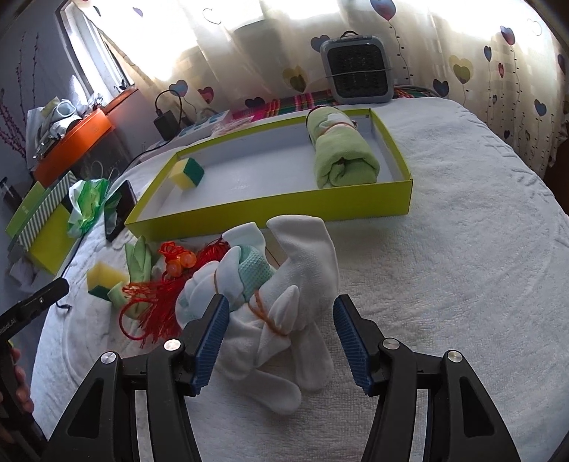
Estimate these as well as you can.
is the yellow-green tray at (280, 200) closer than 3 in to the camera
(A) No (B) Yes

A

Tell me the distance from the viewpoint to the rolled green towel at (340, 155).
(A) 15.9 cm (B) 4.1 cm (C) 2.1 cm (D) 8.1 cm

A

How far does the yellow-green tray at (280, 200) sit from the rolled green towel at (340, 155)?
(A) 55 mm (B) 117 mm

A

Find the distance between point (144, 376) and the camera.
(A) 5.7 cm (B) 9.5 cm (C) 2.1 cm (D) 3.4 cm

A

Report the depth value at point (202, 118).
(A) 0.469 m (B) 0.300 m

A

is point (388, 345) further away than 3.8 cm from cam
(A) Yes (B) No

A

